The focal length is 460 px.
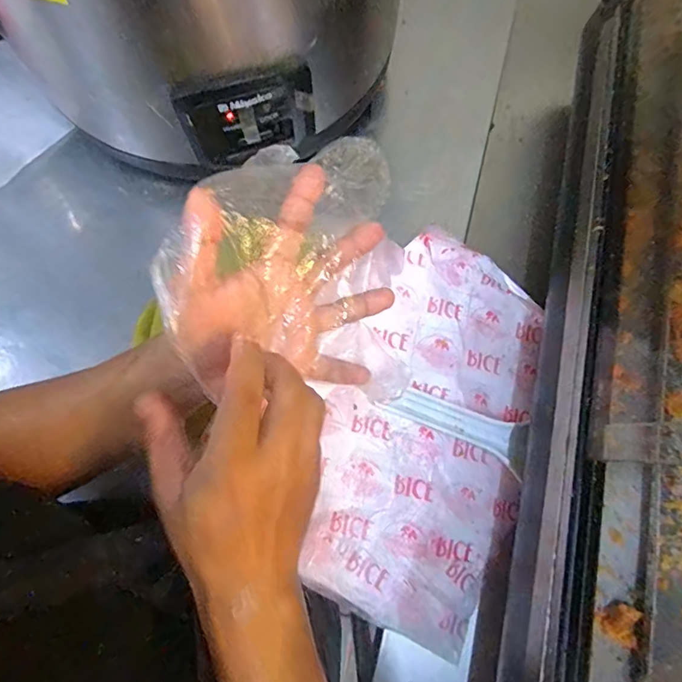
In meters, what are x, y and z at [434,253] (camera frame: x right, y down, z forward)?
(0.091, -0.085, 0.443)

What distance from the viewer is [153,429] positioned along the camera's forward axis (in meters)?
0.245

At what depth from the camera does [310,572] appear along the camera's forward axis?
15.03 inches

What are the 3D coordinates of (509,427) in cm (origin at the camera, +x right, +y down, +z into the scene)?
(15.5, 7.9, 42.1)

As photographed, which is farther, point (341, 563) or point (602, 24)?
point (602, 24)

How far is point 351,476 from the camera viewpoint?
1.319 ft

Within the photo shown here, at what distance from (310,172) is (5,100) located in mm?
456

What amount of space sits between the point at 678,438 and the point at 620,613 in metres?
0.119

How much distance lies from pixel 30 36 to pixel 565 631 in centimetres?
72.2

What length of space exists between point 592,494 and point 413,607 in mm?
180

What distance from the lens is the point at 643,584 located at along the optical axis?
0.284m

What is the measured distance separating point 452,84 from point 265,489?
46.6 centimetres

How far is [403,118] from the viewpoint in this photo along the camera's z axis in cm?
50.8

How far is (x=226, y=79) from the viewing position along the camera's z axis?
1.132 ft

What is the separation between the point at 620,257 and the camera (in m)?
0.349

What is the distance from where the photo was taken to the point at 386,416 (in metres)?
0.418

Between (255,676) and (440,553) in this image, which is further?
(440,553)

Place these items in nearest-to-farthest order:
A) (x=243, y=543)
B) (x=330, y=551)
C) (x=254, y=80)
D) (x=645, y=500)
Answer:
(x=243, y=543) → (x=645, y=500) → (x=254, y=80) → (x=330, y=551)

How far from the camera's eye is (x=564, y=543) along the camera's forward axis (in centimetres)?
29.5

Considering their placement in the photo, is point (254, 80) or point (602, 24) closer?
point (254, 80)

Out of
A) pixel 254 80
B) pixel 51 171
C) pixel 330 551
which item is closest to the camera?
pixel 254 80

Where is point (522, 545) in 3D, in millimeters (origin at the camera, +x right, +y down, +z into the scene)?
(135, 152, 343)

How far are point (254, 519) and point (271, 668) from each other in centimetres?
7.4
